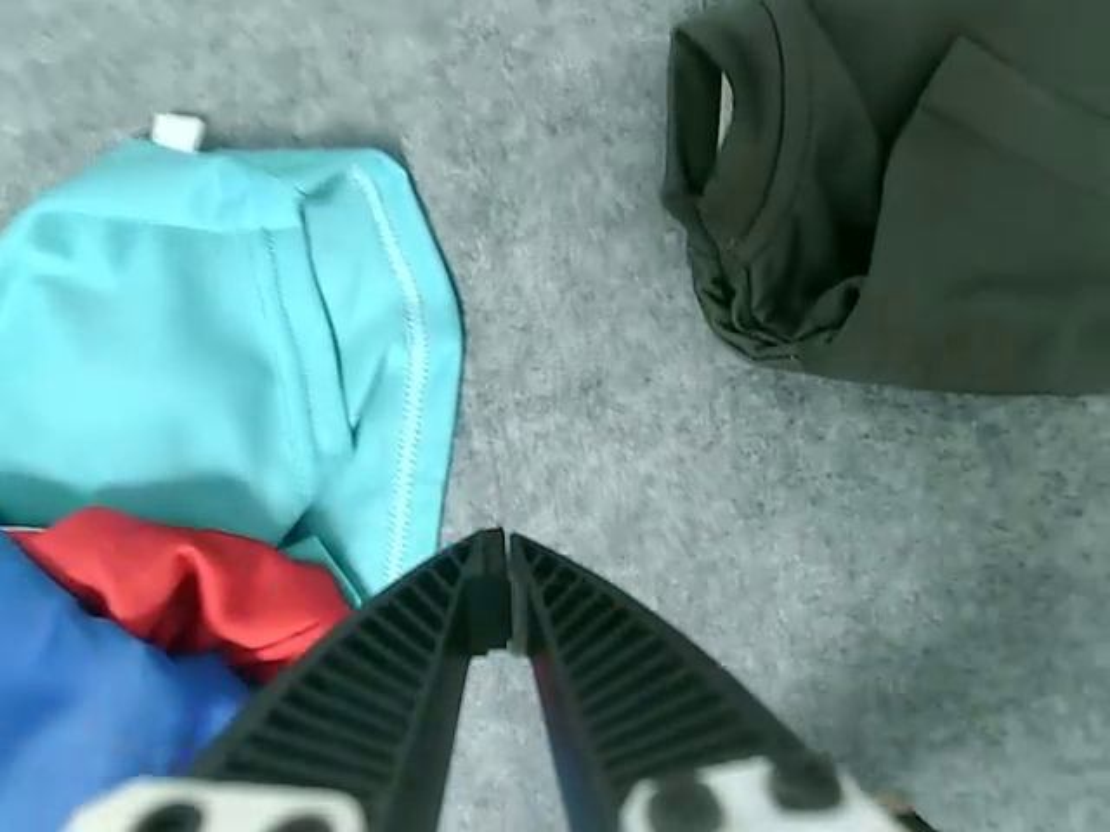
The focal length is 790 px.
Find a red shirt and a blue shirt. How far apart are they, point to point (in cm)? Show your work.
Red shirt: at (182, 591), depth ≈ 19.7 cm
Blue shirt: at (87, 711), depth ≈ 19.1 cm
Gap across the image ≈ 3.4 cm
Depth gap = 19.7 - 19.1 = 0.6 cm
Distance = sqrt(gap across the image^2 + depth gap^2) = sqrt(3.4^2 + 0.6^2) = 3.5 cm
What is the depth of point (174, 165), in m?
0.202
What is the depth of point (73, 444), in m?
0.213
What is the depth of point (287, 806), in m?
0.072
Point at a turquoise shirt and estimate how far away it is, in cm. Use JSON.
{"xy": [228, 347], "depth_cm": 21.2}
